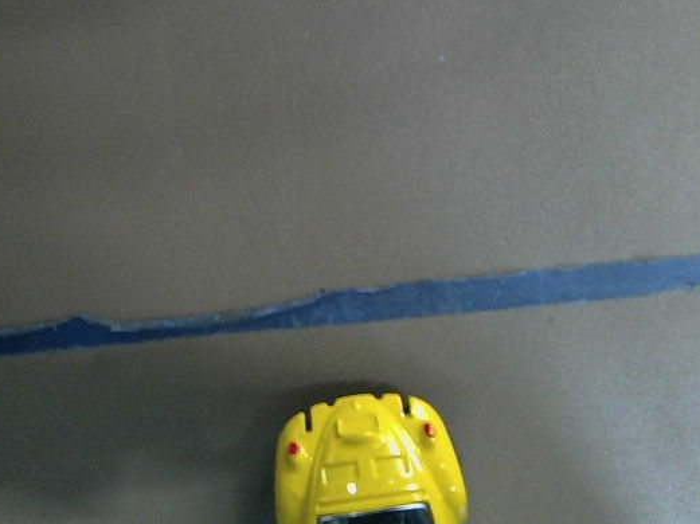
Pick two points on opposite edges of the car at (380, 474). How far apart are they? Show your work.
True span ≈ 4.4 cm
Edges: (276, 474), (461, 474)
Span in the image = 461 - 276 = 185 px
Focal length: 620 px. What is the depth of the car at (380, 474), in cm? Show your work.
Depth = focal length · true span / span in the image = 620 · 4.4 / 185 = 14.7 cm
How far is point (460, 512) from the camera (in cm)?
14.6
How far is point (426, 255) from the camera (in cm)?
15.7
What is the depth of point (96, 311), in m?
0.161
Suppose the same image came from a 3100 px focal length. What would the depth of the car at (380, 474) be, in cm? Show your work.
Depth = focal length · true span / span in the image = 3100 · 4.4 / 185 = 73.7 cm
